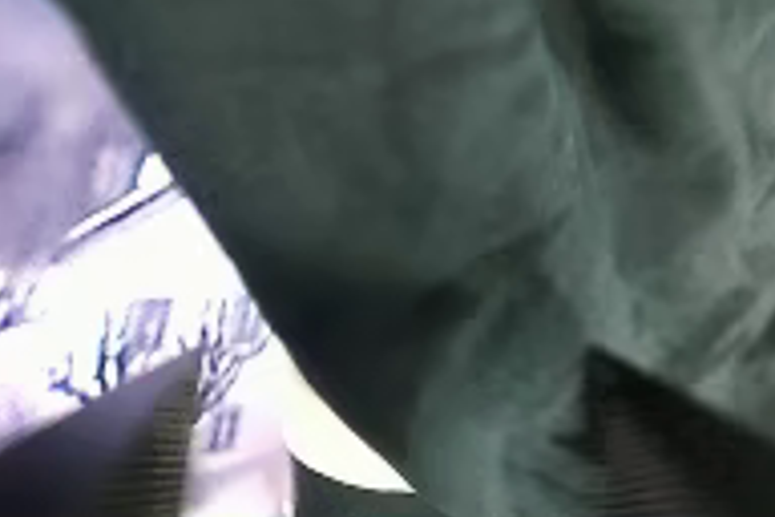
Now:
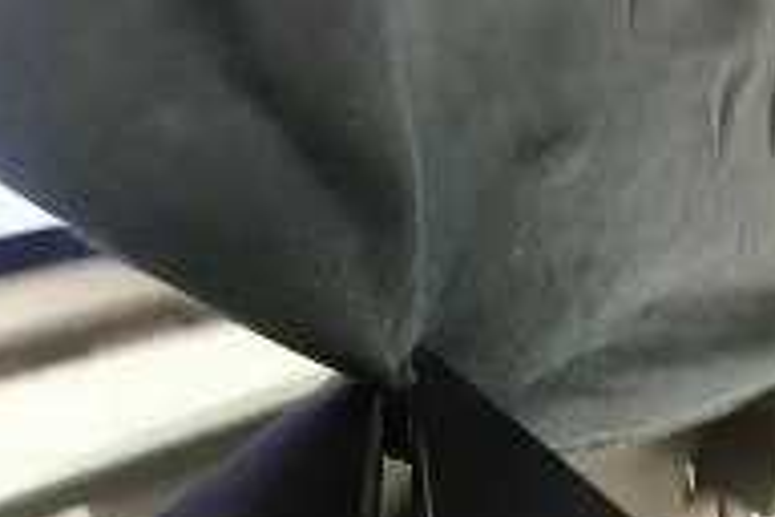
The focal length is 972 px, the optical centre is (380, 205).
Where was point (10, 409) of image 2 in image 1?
out of view
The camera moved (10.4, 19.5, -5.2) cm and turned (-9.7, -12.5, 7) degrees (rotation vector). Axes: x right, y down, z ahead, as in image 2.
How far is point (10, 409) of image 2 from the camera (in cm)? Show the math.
Match in image 1: out of view, so can't triangulate
Estimated depth ≈ 34.7 cm
